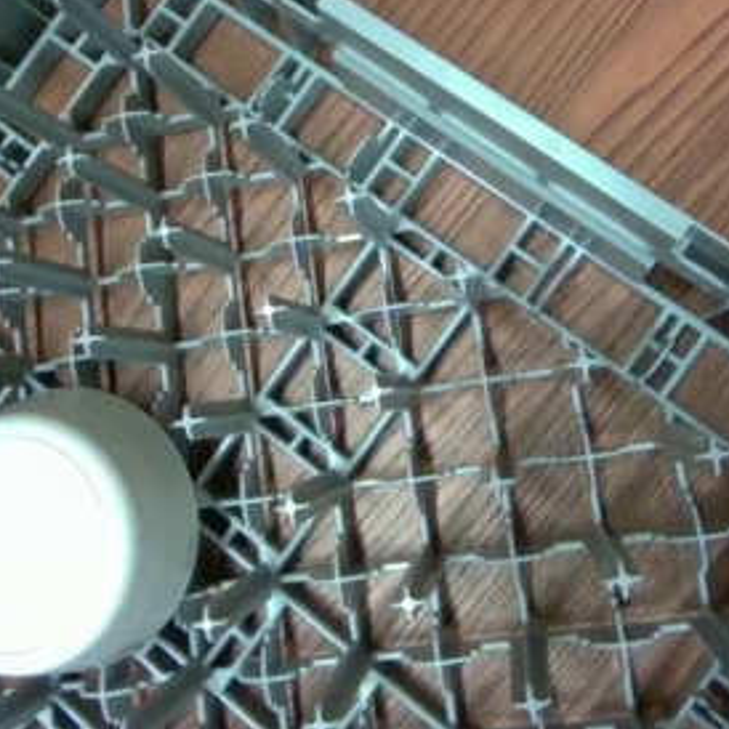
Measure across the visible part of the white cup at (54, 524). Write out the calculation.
Actual size ≈ 10.2 cm
Endpoints: (9, 407), (106, 657)
Size in the image = sqrt((106 - 9)^2 + (657 - 407)^2) = 268 px
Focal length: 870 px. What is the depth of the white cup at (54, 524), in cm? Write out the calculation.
Depth = focal length * actual size / size in the image = 870 * 10.2 / 268 = 33.1 cm
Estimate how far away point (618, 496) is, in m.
0.373
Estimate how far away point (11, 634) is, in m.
0.321
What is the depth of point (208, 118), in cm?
42.8
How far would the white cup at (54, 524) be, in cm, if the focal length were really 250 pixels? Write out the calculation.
Depth = focal length * actual size / size in the image = 250 * 10.2 / 268 = 9.5 cm
